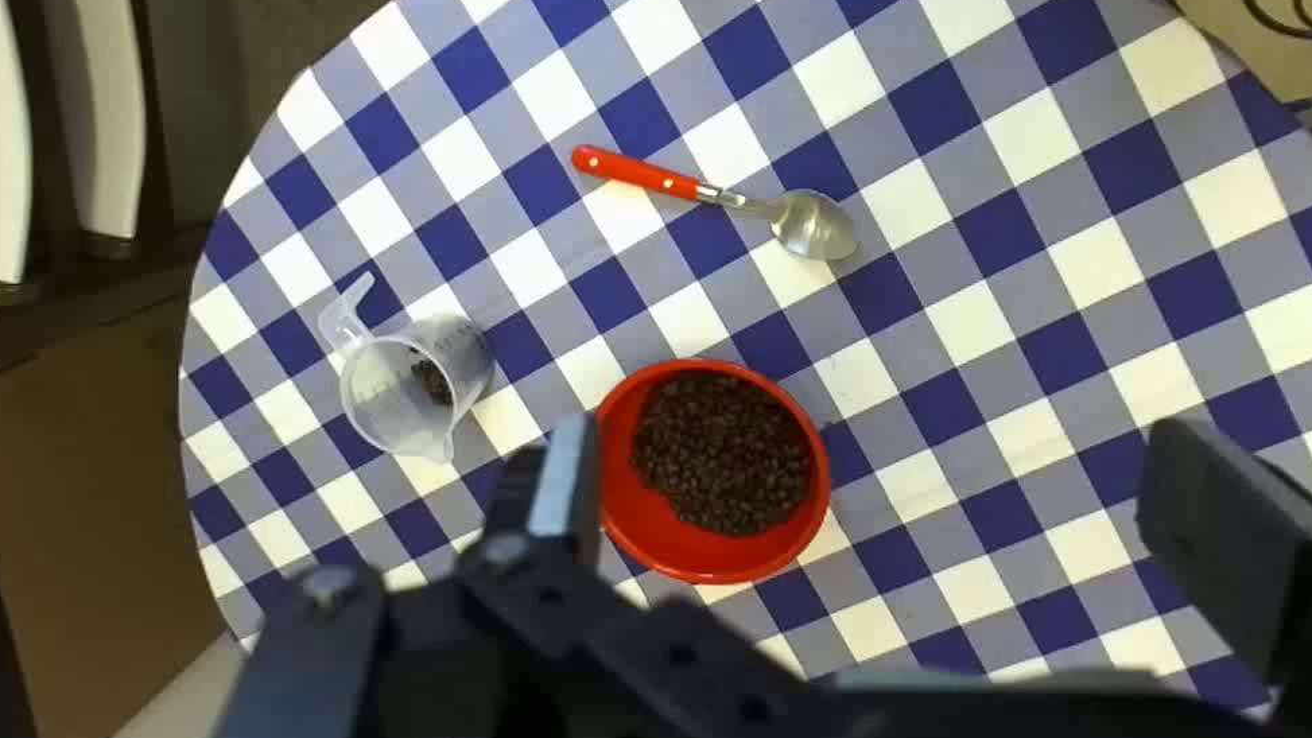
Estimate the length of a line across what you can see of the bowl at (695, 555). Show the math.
True size ≈ 15.2 cm
Opposite edges: (707, 359), (720, 584)
Apparent size = sqrt((720 - 707)^2 + (584 - 359)^2) = 225 px
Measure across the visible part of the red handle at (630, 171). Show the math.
True size ≈ 8.5 cm
Opposite edges: (573, 154), (696, 191)
Apparent size = sqrt((696 - 573)^2 + (191 - 154)^2) = 128 px
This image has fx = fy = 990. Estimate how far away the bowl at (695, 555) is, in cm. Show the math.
Depth = focal length * true size / apparent size = 990 * 15.2 / 225 = 66.9 cm
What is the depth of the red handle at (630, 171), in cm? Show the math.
Depth = focal length * true size / apparent size = 990 * 8.5 / 128 = 65.7 cm
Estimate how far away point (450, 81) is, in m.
0.662
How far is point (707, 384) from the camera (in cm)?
65.8
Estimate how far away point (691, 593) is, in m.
0.740
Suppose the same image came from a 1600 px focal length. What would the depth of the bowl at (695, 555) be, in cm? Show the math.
Depth = focal length * true size / apparent size = 1600 * 15.2 / 225 = 108.1 cm
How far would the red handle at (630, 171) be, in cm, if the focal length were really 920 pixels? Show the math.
Depth = focal length * true size / apparent size = 920 * 8.5 / 128 = 61.1 cm
